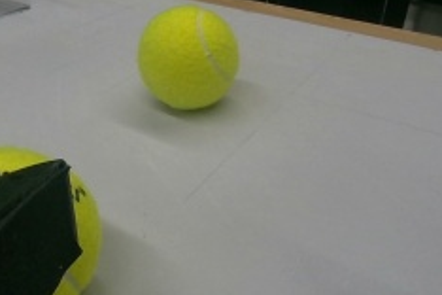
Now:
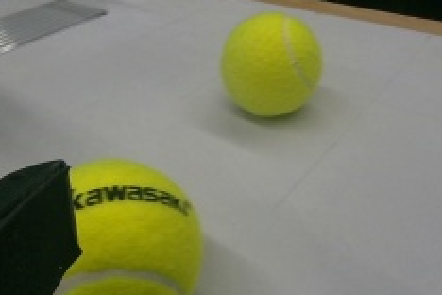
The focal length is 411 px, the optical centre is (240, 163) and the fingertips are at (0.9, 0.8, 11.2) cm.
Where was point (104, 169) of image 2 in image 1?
out of view
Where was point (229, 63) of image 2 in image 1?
[144, 55]
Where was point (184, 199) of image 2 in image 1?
[76, 185]
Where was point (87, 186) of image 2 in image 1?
out of view
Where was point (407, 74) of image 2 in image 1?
[326, 69]
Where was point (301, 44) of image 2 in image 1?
[215, 36]
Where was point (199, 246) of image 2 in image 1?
[94, 234]
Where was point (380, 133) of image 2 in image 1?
[296, 124]
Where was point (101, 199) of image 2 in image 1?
out of view
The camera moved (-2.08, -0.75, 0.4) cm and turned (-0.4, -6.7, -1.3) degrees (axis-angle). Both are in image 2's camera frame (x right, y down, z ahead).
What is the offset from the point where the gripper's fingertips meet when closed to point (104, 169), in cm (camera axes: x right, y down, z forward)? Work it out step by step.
In image 1: out of view, so can't triangulate
Depth ≈ 13.8 cm
Right of the camera = (x - centre x) * depth / focal length = (104 - 240) * 13.8 / 411 = -4.6 cm
Down from the camera = (y - centre y) * depth / focal length = (169 - 163) * 13.8 / 411 = 0.2 cm
From the fingertips = (right, down, depth) - fingertips = (-4.6, 0.2, 13.8) - (0.9, 0.8, 11.2) = (-5.5, -0.6, 2.6) cm
Would closing now pinch that exact spot? no
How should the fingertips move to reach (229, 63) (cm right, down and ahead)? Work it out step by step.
In image 1: (144, 55)
Lens distortion: small
With the camera's turn undone = (144, 55) rotated by (0.4, 6.7, 1.3) degrees = (196, 53)
Disparity in x = 196 - 229 = -33 px
Pixels from centre = 196 - 240 = -44 px
Depth = (focal length * move right - pixels from centre * move ahead) / disparity = (411 * (-2.08) - (-44) * 0.4) / (-33) = (-854.88 - (-17.6)) / (-33) = -837.28 / (-33) = 25.4 cm
Right of the camera = (x - centre x) * depth / focal length = (229 - 240) * 25.4 / 411 = -0.7 cm
Down from the camera = (y - centre y) * depth / focal length = (63 - 163) * 25.4 / 411 = -6.2 cm
From the fingertips = (right, down, depth) - fingertips = (-0.7, -6.2, 25.4) - (0.9, 0.8, 11.2) = (-1.6, -7.0, 14.2) cm
Would closing now pinch that exact spot? no
